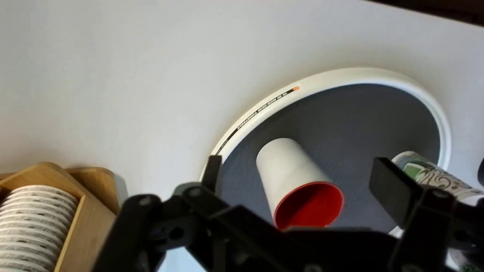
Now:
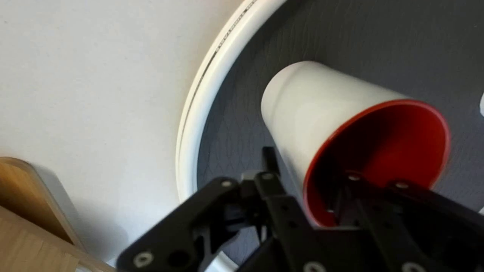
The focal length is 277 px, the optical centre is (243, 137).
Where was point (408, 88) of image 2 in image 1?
[344, 157]
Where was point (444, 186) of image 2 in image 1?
[364, 217]
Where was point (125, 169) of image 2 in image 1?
[167, 182]
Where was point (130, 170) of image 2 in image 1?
[170, 184]
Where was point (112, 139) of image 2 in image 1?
[165, 164]
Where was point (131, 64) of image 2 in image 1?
[187, 127]
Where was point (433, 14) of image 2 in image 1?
[361, 122]
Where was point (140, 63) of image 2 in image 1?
[192, 127]
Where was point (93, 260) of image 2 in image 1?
hidden
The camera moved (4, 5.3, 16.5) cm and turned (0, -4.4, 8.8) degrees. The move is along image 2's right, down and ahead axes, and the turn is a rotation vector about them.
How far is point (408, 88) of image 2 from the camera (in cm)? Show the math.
Match in image 1: (344, 157)
Lens distortion: small
Corrected for the turn = (344, 157) rotated by (0, 4.4, -8.8) degrees = (371, 140)
Parallax in y = 140 - 88 = 52 px
Pixels from centre = 140 - 137 = 3 px
Depth = (focal length · move down - pixels from centre · move ahead) / parallax = (277 · 5.3 - 3 · 16.5) / 52 = (1468.1 - 49.5) / 52 = 1418.6 / 52 = 27.3 cm
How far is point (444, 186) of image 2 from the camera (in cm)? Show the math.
Match in image 1: (364, 217)
Lens distortion: small
Corrected for the turn = (364, 217) rotated by (0, 4.4, -8.8) degrees = (402, 198)
Parallax in x = 402 - 444 = -42 px
Pixels from centre = 402 - 243 = 159 px
Depth = (focal length · move right - pixels from centre · move ahead) / parallax = (277 · 4 - 159 · 16.5) / (-42) = (1108 - 2623.5) / (-42) = -1515.5 / (-42) = 36.1 cm
